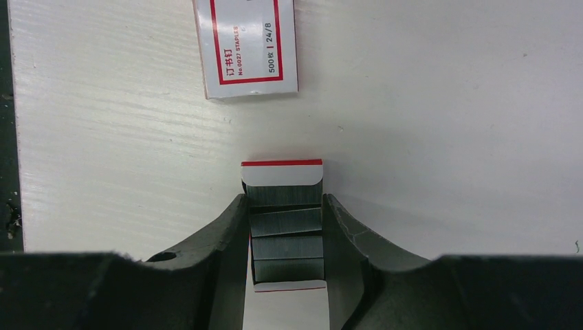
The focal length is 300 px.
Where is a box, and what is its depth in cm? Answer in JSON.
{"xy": [245, 27], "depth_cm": 12.1}
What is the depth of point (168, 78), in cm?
13.5
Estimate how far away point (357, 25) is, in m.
0.13
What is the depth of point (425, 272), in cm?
4.0
